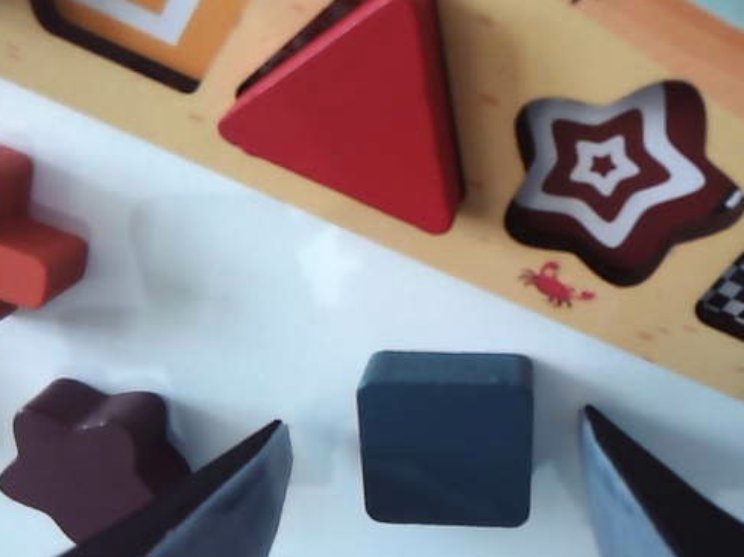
Do you know how wide the cube at pixel (x=445, y=418) is? I need it in m. Leave out the unit. 0.030
Is the star cutout at pixel (x=611, y=149) farther from the camera than the cube at pixel (x=445, y=418), or is it the other way around? cube
